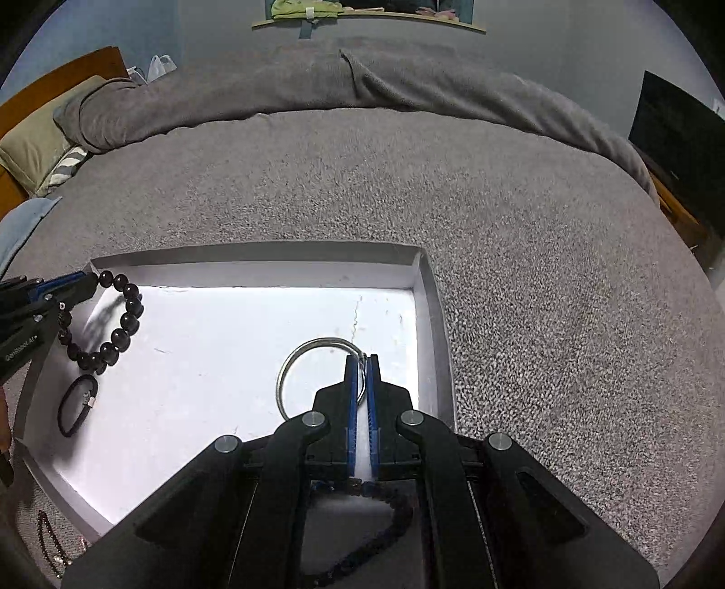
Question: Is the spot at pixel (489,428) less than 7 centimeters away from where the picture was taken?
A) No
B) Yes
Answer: A

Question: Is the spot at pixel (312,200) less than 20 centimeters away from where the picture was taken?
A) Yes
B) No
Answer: B

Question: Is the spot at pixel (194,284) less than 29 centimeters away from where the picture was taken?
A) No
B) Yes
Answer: B

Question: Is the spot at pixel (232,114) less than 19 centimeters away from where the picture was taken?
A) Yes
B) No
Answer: B

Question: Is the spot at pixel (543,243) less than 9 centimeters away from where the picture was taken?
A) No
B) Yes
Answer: A

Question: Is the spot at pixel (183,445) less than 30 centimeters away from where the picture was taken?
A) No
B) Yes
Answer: B

